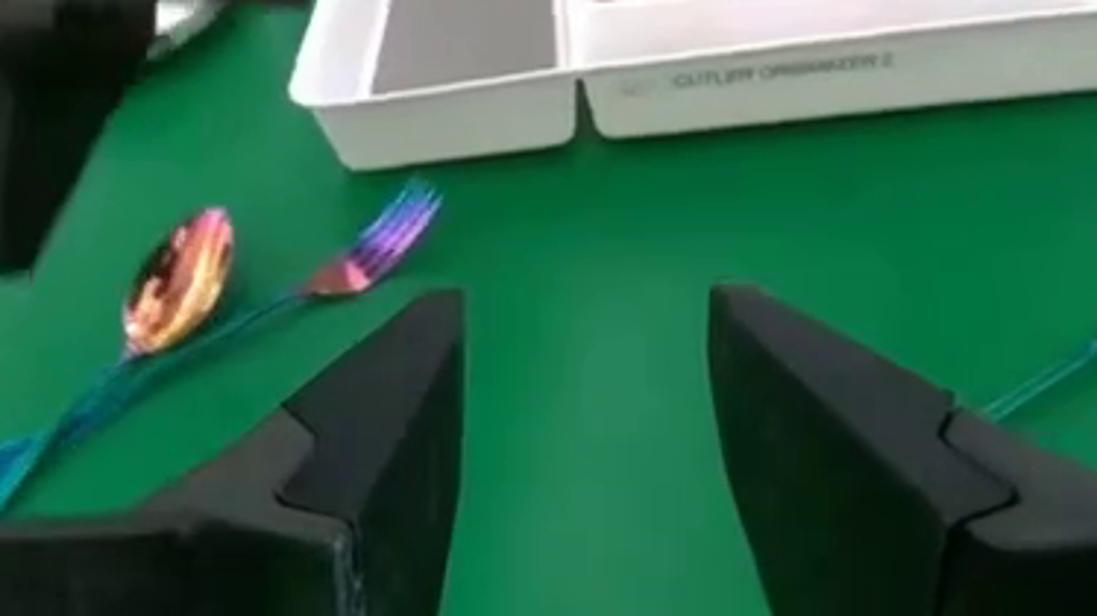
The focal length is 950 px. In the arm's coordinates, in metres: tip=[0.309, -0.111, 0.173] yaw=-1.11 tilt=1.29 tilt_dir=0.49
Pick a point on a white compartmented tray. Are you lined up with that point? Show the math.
White compartmented tray: at (734, 24)
Going straight down, the gripper lands: below the image
Error right in the image ≈ 0.079 m
Error up in the image ≈ 0.314 m
Image right, in the arm's axes = (cos(yaw), sin(yaw)) = (cos(-1.11), sin(-1.11)) = (0.445, -0.896)
Image up, in the arm's axes = (-sin(yaw), cos(yaw)) = (0.896, 0.445)
Move = error right · image right + error up · image up = 0.079 · (0.445, -0.896) + 0.314 · (0.896, 0.445) = (0.316, 0.069) m
New position = tip + move = (0.309, -0.111) + (0.316, 0.069) = (0.625, -0.042) m
Distance to move = √(0.316² + 0.069²) = 0.323 m
Lined up (within 0.02 m)? 0.323 ≥ 0.02, so no
